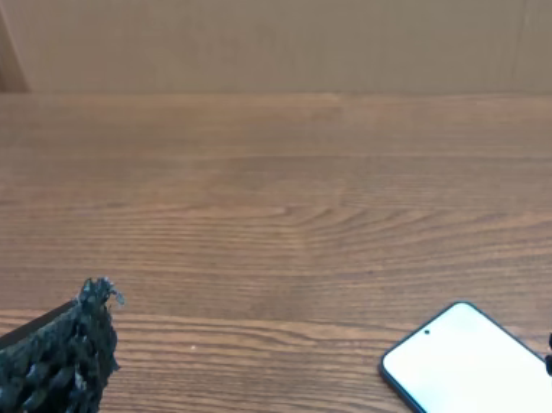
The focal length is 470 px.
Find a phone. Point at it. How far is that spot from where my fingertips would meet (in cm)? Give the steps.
Where the fingertips would meet: pixel (334, 320), depth ≈ 9.5 cm
Phone: pixel (458, 368), depth ≈ 26.1 cm
Ahead = object depth - fingertip depth = 26.1 - 9.5 = 16.6 cm
Right of the fingertips ≈ 6.8 cm
Down from the fingertips ≈ 8.6 cm
Distance = √(ahead² + right² + down²) = √(16.6² + 6.8² + 8.6²) = 19.9 cm
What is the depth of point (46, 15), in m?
0.61
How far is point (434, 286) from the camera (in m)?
0.33
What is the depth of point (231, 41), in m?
0.61
